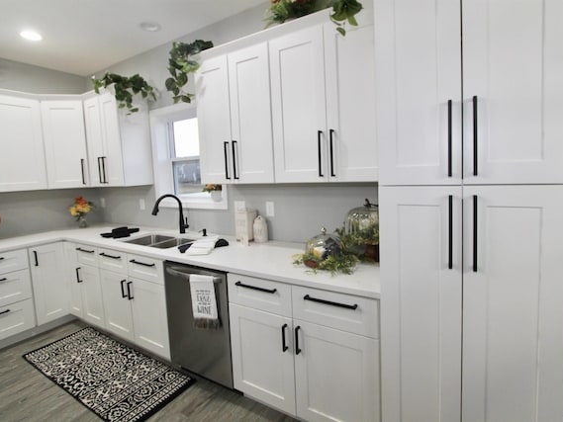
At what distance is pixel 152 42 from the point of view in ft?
10.3

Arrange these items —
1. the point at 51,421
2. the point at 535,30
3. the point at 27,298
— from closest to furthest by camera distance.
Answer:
the point at 535,30, the point at 51,421, the point at 27,298

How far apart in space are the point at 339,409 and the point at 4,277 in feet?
10.3

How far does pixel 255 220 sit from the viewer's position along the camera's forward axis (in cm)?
258

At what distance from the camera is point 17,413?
2112 millimetres

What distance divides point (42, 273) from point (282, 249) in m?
2.53

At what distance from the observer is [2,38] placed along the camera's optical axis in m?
2.89

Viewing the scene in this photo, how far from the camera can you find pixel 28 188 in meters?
3.28

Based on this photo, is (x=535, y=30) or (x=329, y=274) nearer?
(x=535, y=30)

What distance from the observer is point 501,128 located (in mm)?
1164

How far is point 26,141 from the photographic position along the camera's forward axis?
3.25m

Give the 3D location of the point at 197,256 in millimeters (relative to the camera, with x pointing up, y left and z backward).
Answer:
(-319, 587, -2204)

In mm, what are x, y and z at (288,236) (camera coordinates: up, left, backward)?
(-209, -57, -2540)

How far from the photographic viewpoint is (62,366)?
2.59 metres

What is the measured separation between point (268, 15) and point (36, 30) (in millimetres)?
2194

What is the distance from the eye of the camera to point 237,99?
2.27 meters

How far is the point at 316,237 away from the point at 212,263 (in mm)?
685

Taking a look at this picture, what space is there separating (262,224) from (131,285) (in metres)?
1.20

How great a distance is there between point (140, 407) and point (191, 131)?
2.44 metres

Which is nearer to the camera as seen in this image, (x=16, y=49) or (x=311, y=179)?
(x=311, y=179)

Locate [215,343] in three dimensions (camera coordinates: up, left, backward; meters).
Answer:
(-0.88, 0.44, -2.09)

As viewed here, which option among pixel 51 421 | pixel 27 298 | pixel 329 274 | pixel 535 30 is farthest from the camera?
pixel 27 298

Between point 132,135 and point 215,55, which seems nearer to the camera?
point 215,55
